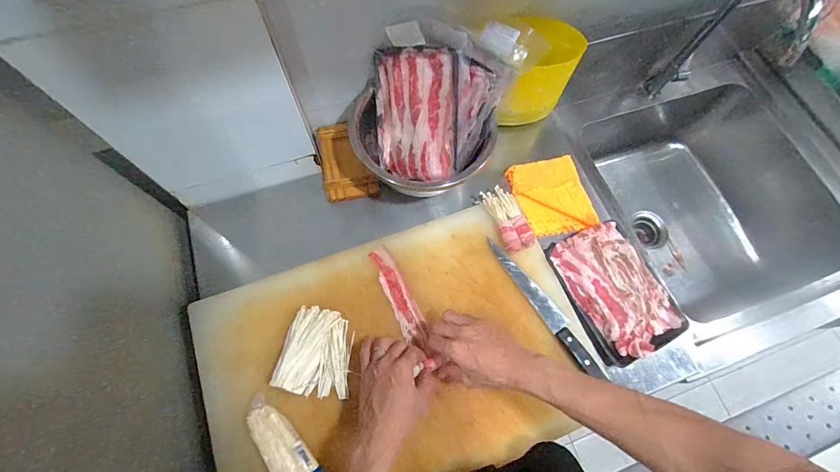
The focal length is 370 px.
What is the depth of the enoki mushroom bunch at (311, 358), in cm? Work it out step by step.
Edges: (317, 305), (318, 397)
Physical size ≈ 14.0 cm
Size in pixels = √((318 - 317)² + (397 - 305)²) = 92 px
Distance = focal length · physical size / size in pixels = 370 · 14.0 / 92 = 56.3 cm
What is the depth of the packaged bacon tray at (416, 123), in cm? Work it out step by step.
Edges: (415, 47), (415, 180)
Physical size ≈ 23.0 cm
Size in pixels = 180 - 47 = 133 px
Distance = focal length · physical size / size in pixels = 370 · 23.0 / 133 = 64.0 cm
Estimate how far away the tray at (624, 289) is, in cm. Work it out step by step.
Edges: (572, 234), (657, 347)
Physical size ≈ 24.6 cm
Size in pixels = √((657 - 572)² + (347 - 234)²) = 141 px
Distance = focal length · physical size / size in pixels = 370 · 24.6 / 141 = 64.6 cm
